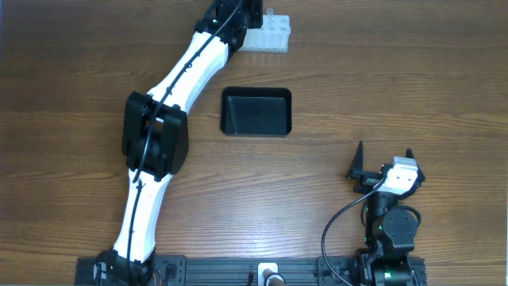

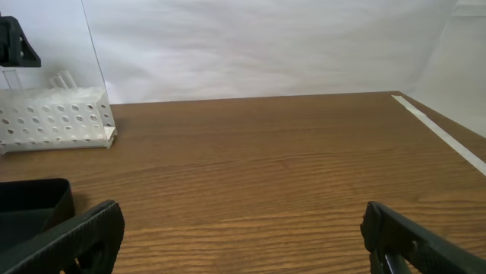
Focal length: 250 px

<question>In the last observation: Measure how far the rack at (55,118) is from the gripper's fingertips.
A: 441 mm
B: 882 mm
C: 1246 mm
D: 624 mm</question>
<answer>A</answer>
